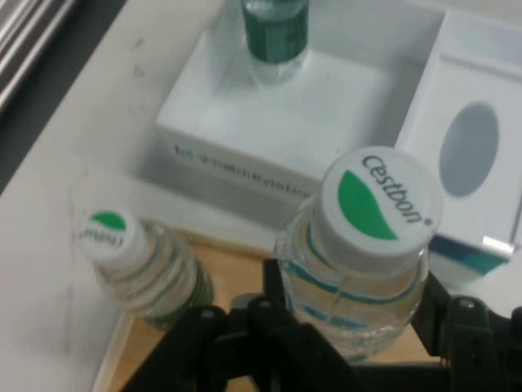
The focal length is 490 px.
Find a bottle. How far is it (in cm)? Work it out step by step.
Pixel: (148, 269)
Endpoints: (103, 290), (182, 237)
Span in the image = √((182 − 103)² + (290 − 237)²) = 95 px
Actual span ≈ 5.7 cm
Depth = focal length × actual span / span in the image = 490 × 5.7 / 95 = 29.4 cm
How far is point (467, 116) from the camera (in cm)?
39.5
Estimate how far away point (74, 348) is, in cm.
41.7
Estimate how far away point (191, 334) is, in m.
0.12
